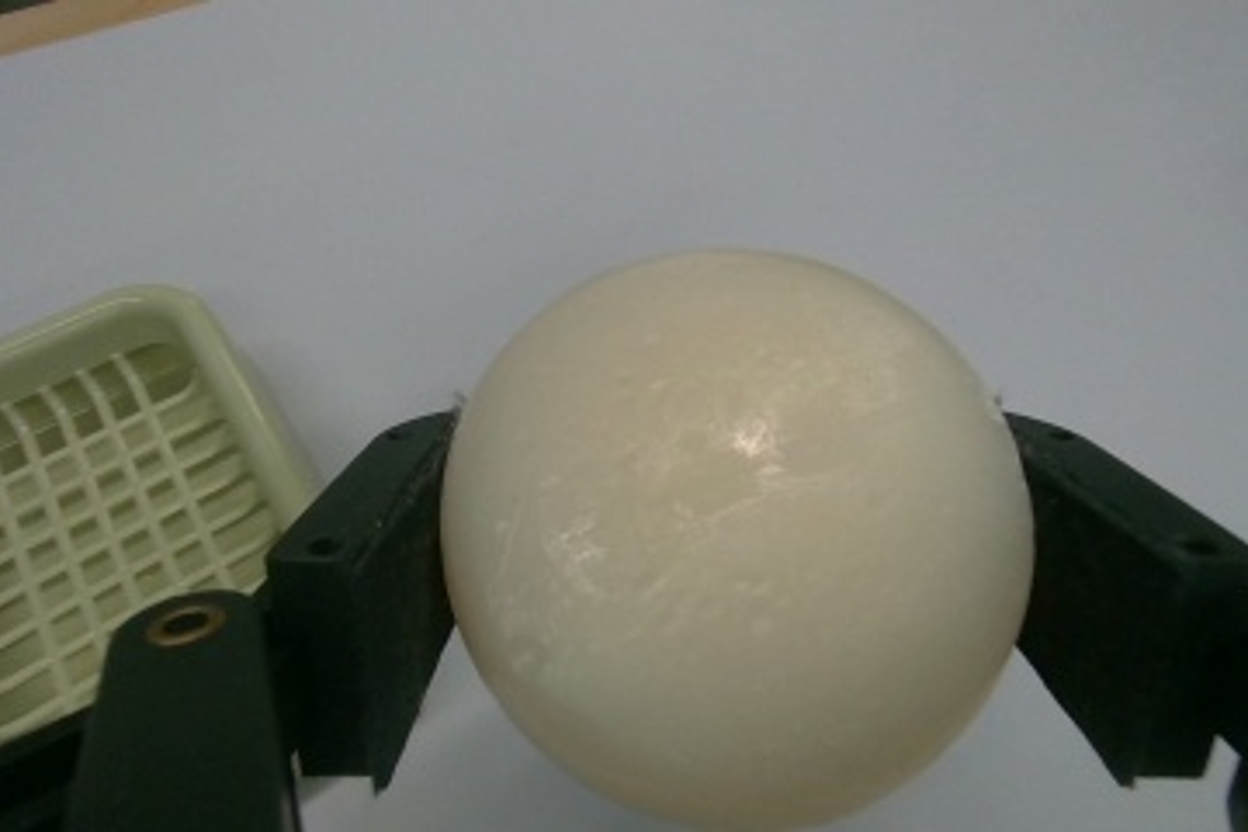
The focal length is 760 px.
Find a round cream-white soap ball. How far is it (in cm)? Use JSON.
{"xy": [736, 504], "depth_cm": 7.0}
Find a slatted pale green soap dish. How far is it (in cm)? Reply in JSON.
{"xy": [109, 483], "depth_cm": 17.6}
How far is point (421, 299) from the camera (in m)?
0.229
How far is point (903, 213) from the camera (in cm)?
25.5
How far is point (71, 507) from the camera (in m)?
0.172
